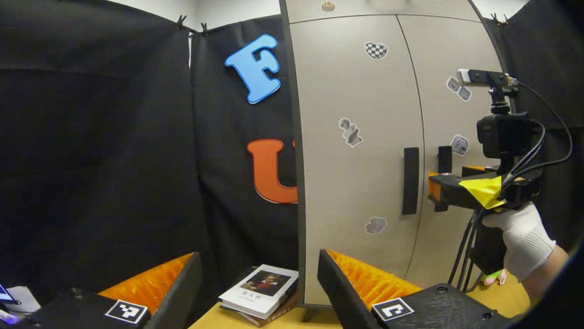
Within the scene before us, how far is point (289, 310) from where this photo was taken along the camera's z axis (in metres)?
0.65

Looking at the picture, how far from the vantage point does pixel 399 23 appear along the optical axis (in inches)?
15.46

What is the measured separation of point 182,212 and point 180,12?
1.53 meters

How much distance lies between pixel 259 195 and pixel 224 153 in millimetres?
264

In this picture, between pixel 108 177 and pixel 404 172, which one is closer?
pixel 404 172

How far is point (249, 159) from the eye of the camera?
1.00 m

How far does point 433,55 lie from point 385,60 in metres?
0.12

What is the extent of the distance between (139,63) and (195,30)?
440 mm

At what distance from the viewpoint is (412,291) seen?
0.09m

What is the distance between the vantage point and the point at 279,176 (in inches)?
38.62

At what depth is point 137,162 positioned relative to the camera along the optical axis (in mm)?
728

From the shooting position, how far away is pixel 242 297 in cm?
63.0

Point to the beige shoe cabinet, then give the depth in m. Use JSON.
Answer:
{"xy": [353, 180], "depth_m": 0.463}

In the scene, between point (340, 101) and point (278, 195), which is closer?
point (340, 101)

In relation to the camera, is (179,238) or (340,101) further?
(179,238)

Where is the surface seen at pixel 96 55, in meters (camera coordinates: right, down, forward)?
(-0.685, -0.441, 0.519)

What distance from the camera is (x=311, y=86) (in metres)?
0.45

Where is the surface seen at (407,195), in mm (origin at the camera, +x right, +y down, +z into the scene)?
(233, 71, 423)
